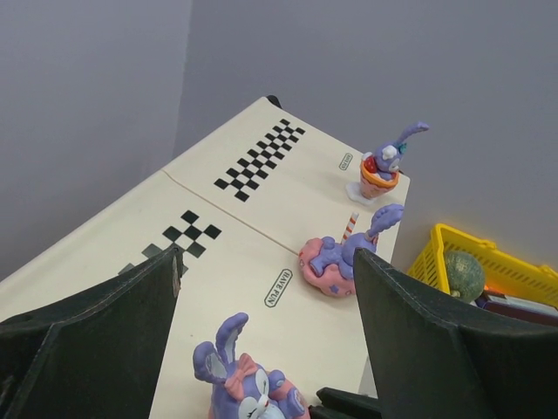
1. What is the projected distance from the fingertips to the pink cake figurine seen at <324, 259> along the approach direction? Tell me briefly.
About 7.3 centimeters along the axis.
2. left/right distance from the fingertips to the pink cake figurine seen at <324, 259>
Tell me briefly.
Roughly 4.3 centimeters to the right for the pink cake figurine seen at <324, 259>.
